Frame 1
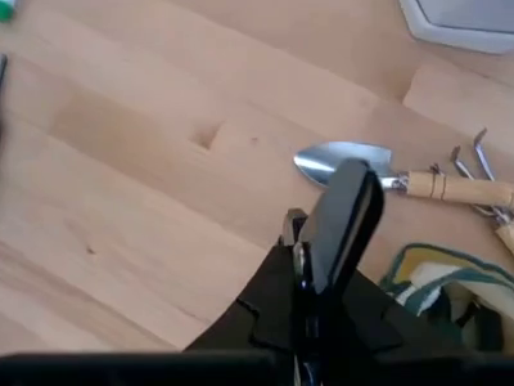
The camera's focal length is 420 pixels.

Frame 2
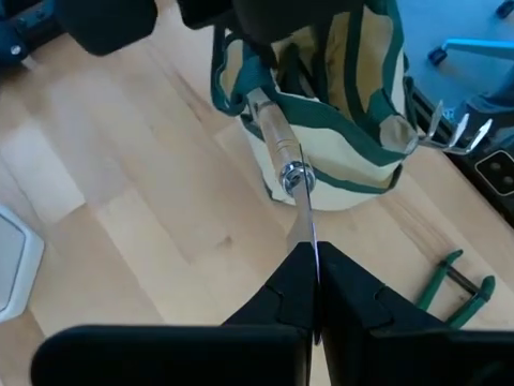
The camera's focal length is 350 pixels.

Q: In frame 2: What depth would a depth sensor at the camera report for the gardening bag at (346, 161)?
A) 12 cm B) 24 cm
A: B)
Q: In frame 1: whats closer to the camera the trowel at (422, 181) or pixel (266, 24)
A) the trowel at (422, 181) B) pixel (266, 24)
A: A)
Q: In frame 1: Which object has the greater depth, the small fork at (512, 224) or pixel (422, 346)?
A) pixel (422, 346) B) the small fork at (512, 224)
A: B)
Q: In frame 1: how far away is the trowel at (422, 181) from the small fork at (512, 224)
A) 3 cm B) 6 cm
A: B)
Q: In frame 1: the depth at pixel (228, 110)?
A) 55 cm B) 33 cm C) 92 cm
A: B)
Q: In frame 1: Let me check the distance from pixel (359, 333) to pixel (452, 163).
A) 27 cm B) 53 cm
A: A)
